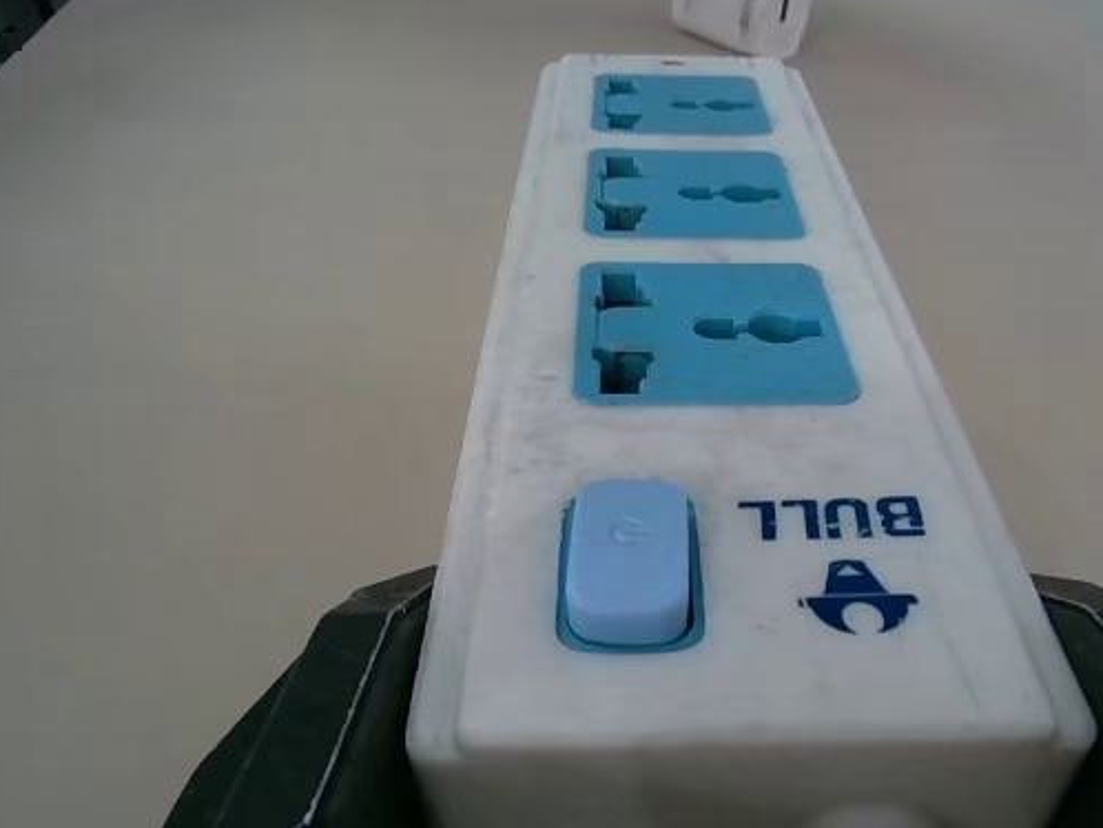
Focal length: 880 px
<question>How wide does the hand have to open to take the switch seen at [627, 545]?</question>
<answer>1.0 centimeters</answer>
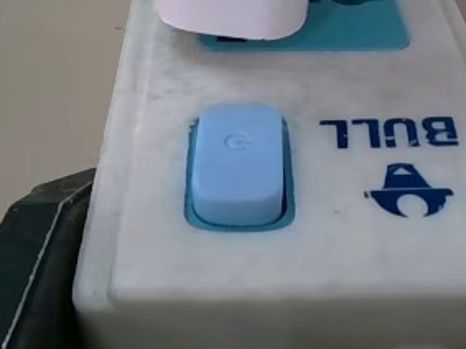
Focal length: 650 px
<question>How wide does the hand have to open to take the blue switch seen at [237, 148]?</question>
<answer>1.0 centimeters</answer>
